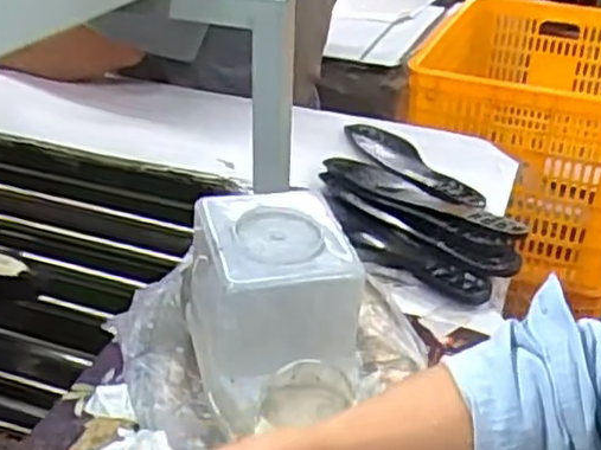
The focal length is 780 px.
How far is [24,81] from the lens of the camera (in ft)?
3.862

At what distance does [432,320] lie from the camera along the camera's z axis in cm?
70.9

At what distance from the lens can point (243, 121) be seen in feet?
3.757

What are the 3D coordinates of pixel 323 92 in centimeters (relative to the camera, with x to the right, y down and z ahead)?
(4.7, -27.5, 162.1)

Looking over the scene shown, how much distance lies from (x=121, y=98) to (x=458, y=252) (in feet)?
1.992

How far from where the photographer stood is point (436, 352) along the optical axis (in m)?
0.672

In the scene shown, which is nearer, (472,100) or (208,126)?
(208,126)

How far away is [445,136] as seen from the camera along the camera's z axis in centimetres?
108.6

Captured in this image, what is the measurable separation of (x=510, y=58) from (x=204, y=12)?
1.335 m

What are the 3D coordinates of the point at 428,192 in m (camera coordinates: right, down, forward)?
(0.149, -0.038, 0.902)

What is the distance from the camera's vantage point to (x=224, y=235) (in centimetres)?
53.2

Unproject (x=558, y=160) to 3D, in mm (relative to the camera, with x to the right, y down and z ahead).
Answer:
(453, -113, 1350)

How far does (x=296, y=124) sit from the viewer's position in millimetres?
1126

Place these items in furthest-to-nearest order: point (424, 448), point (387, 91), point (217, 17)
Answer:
point (387, 91), point (217, 17), point (424, 448)

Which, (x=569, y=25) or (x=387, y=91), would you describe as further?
(x=569, y=25)

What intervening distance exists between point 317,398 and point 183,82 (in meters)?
0.800

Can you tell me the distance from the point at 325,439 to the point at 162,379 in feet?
0.960

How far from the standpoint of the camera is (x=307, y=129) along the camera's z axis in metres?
1.116

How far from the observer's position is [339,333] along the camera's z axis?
54.4 cm

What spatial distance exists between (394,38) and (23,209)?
0.914 meters

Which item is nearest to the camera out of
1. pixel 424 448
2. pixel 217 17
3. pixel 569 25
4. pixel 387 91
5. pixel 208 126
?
pixel 424 448

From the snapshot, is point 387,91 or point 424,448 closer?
point 424,448

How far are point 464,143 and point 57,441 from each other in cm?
69.2
